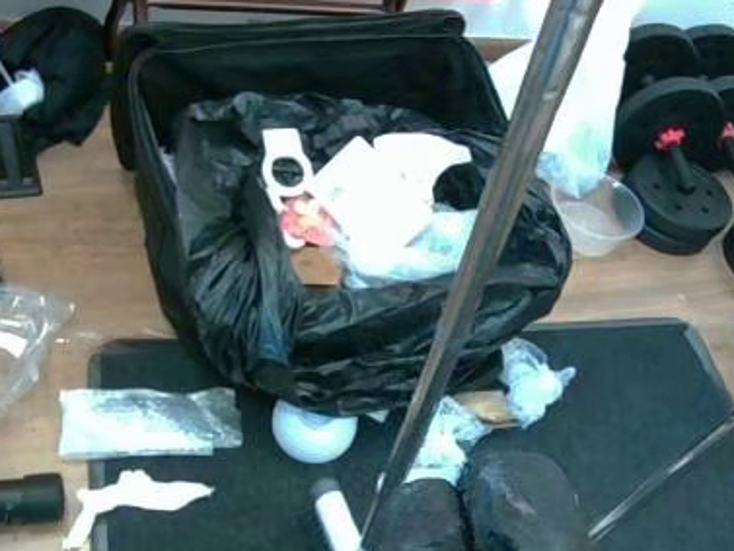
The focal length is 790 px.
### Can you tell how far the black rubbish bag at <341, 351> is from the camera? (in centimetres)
87.4 cm

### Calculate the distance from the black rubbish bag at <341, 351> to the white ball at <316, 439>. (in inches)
4.2 in

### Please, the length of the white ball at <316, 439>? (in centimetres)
9.0 cm

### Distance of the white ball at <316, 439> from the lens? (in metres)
0.897 m

